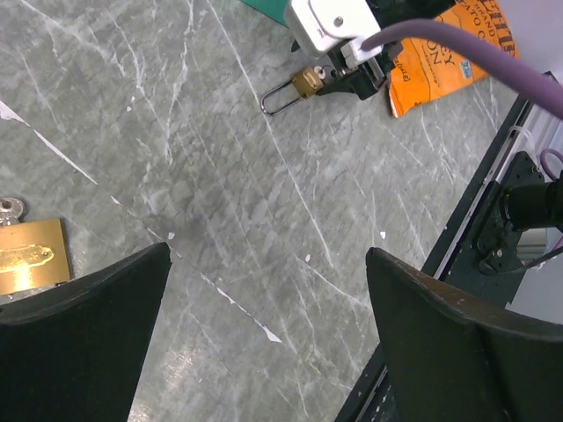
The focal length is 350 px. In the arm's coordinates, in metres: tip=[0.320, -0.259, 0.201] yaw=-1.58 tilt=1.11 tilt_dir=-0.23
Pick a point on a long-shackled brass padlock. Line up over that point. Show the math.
Long-shackled brass padlock: pixel (308, 83)
Where the gripper would land: (192, 264)
Gap right in the picture ≈ 0.110 m
Gap up in the picture ≈ 0.200 m
Picture right, in the arm's axes = (cos(yaw), sin(yaw)) = (cos(-1.58), sin(-1.58)) = (-0.009, -1.000)
Picture up, in the arm's axes = (-sin(yaw), cos(yaw)) = (1.000, -0.009)
Move = gap right × picture right + gap up × picture up = 0.110 × (-0.009, -1.000) + 0.200 × (1.000, -0.009) = (0.199, -0.112) m
Goal = tip + move = (0.320, -0.259) + (0.199, -0.112) = (0.519, -0.371) m
Length of the move = √(0.199² + (-0.112)²) = 0.228 m
Lined up before the move (within 0.02 m)? 0.228 ≥ 0.02, so no
